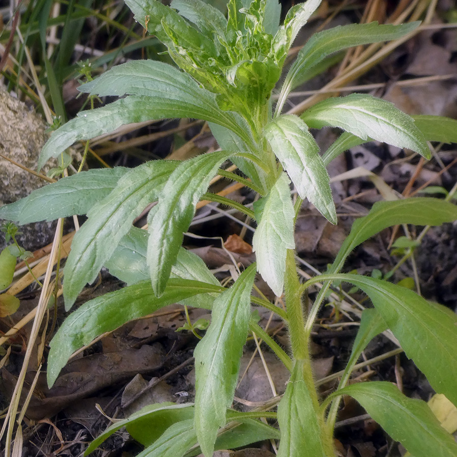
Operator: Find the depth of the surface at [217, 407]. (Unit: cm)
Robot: 27.9 cm
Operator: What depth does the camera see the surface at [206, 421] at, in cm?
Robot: 27.9 cm
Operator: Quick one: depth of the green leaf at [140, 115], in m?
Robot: 0.282 m
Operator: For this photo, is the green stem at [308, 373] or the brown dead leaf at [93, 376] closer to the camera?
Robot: the green stem
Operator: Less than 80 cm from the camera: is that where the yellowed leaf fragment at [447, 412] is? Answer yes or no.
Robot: yes
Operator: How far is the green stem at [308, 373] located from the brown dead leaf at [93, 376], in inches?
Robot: 4.5 in
